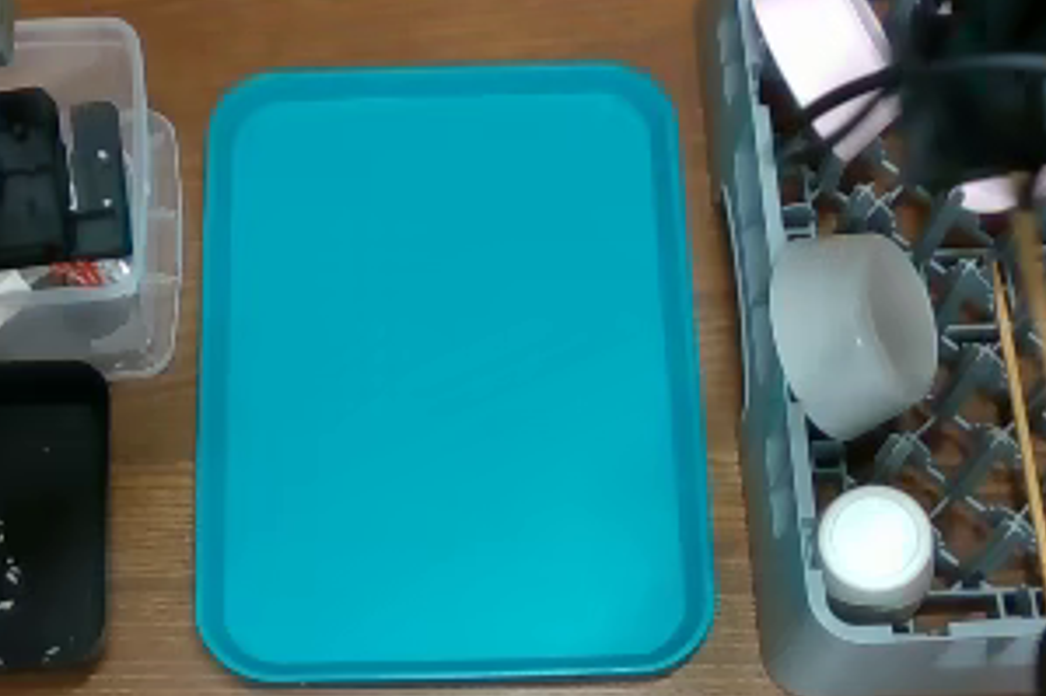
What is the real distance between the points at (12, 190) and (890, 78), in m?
0.36
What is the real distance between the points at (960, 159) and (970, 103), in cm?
4.6
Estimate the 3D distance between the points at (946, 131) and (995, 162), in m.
0.02
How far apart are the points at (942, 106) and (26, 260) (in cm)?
38.2
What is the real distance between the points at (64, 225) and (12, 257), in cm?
2.8
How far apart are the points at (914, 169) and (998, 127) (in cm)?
4.1
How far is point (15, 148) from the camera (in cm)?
65.2
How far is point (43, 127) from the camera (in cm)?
65.2
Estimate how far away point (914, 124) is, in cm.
65.4
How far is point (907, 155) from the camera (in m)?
0.65
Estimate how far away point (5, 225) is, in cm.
65.0
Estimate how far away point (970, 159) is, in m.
0.65
